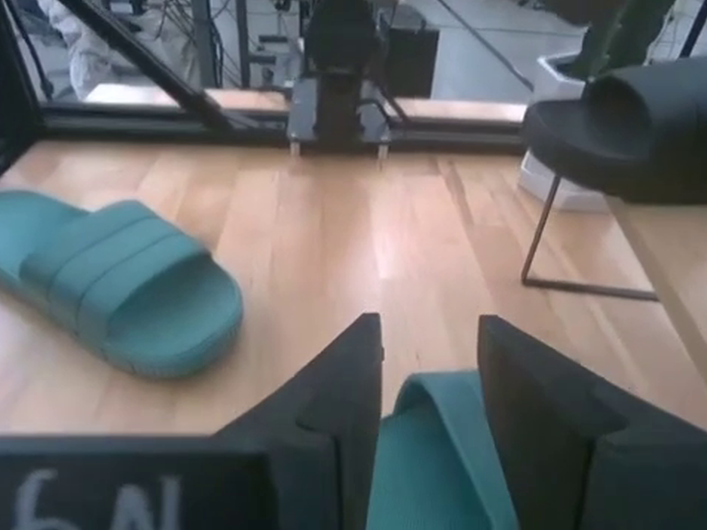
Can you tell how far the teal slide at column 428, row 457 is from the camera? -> 0.264 metres
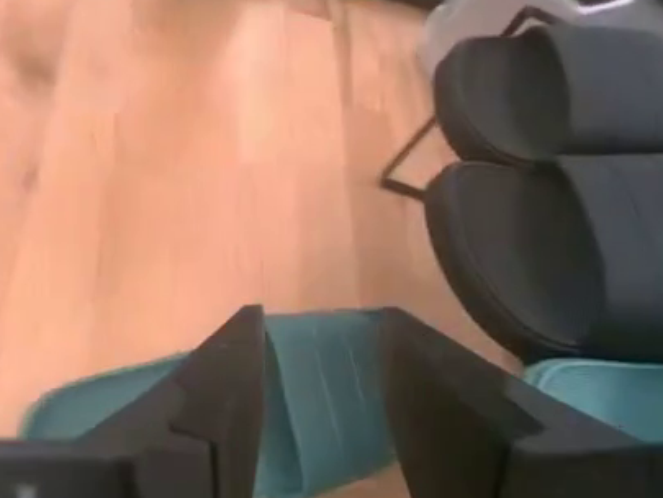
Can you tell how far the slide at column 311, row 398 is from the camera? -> 0.291 metres
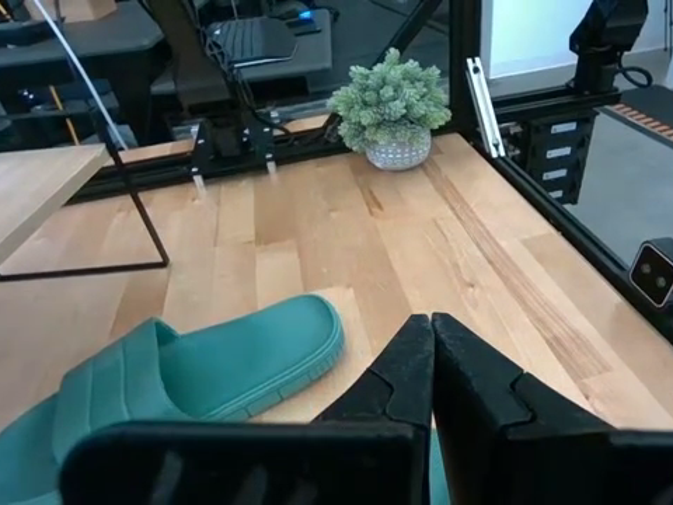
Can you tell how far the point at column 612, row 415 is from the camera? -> 0.305 metres
